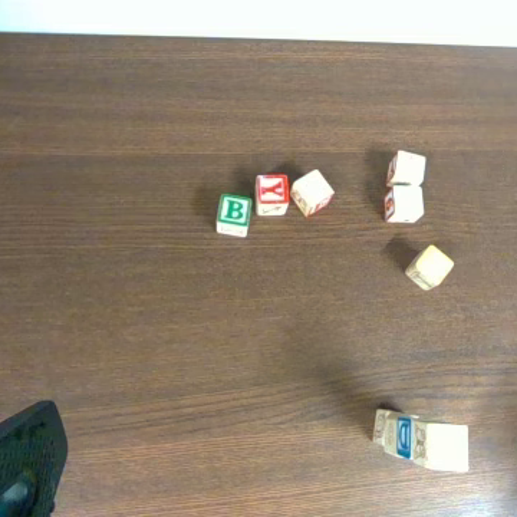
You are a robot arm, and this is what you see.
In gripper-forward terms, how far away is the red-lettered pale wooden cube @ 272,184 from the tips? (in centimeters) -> The red-lettered pale wooden cube @ 272,184 is 37 cm ahead.
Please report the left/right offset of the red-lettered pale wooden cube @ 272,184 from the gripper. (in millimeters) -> Best guess: 25 mm to the left.
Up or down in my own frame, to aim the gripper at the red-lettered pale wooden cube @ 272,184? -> In gripper coordinates, pointing straight at the red-lettered pale wooden cube @ 272,184 requires the gripper to move down.
